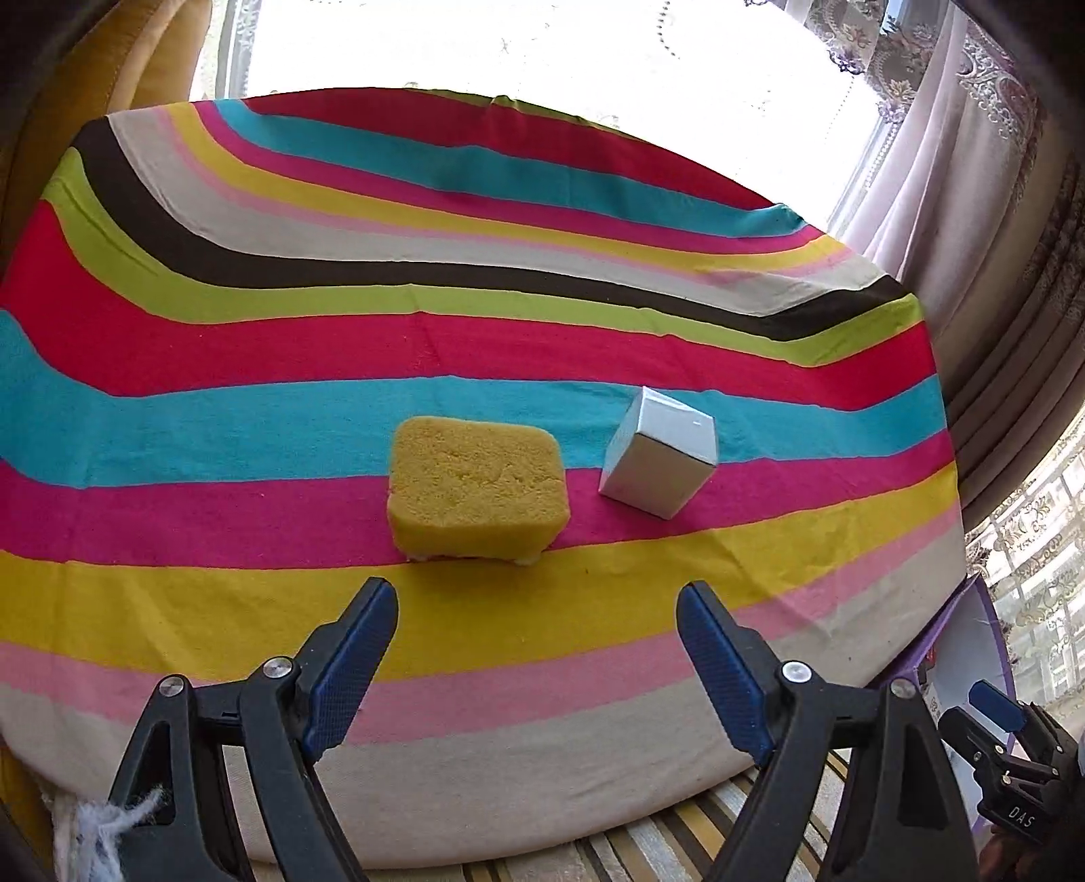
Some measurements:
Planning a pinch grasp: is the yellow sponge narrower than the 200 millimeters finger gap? Yes.
